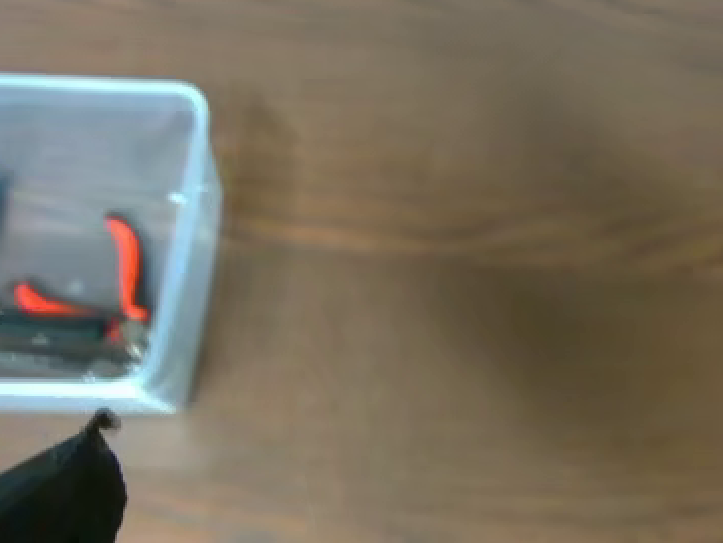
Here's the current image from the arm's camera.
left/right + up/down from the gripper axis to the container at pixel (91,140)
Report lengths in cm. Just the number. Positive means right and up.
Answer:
(-21.8, -4.2)
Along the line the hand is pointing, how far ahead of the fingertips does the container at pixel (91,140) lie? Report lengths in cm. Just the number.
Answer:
33.6
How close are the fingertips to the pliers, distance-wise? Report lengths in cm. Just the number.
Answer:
36.6
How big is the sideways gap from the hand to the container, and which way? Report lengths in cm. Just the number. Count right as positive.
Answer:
-21.8
